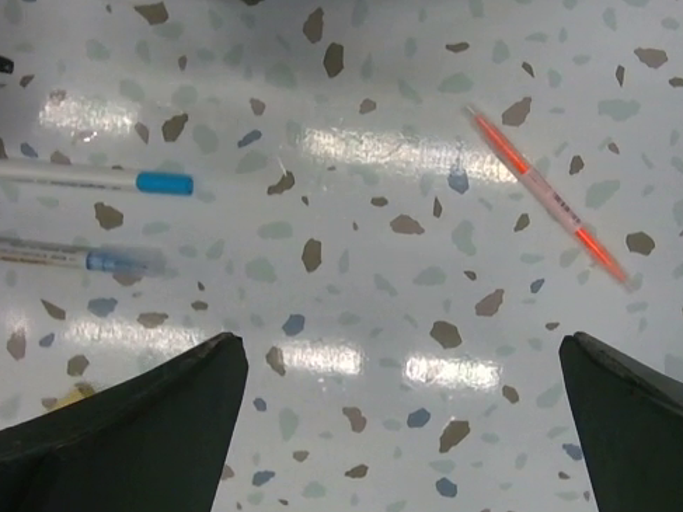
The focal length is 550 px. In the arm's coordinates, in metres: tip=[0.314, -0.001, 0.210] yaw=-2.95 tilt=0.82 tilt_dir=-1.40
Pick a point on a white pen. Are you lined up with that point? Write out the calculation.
White pen: at (4, 169)
Spot straight below the gripper: (398, 281)
Gap right in the image ≈ -0.242 m
Gap up in the image ≈ 0.070 m
Image right, in the arm's axes = (cos(yaw), sin(yaw)) = (cos(-2.95), sin(-2.95)) = (-0.982, -0.190)
Image up, in the arm's axes = (-sin(yaw), cos(yaw)) = (0.190, -0.982)
Move = gap right × image right + gap up × image up = -0.242 × (-0.982, -0.190) + 0.070 × (0.190, -0.982) = (0.251, -0.023) m
Target = tip + move = (0.314, -0.001) + (0.251, -0.023) = (0.565, -0.024) m
Distance to move = √(0.251² + (-0.023)²) = 0.252 m
Lined up (within 0.02 m)? 0.252 ≥ 0.02, so no
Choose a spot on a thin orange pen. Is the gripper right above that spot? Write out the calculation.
Thin orange pen: at (530, 178)
Spot straight below the gripper: (398, 281)
Gap right in the image ≈ 0.081 m
Gap up in the image ≈ 0.064 m
Image right, in the arm's axes = (cos(yaw), sin(yaw)) = (cos(-2.95), sin(-2.95)) = (-0.982, -0.190)
Image up, in the arm's axes = (-sin(yaw), cos(yaw)) = (0.190, -0.982)
Move = gap right × image right + gap up × image up = 0.081 × (-0.982, -0.190) + 0.064 × (0.190, -0.982) = (-0.067, -0.078) m
Target = tip + move = (0.314, -0.001) + (-0.067, -0.078) = (0.247, -0.079) m
Distance to move = √((-0.067)² + (-0.078)²) = 0.103 m
Lined up (within 0.02 m)? 0.103 ≥ 0.02, so no
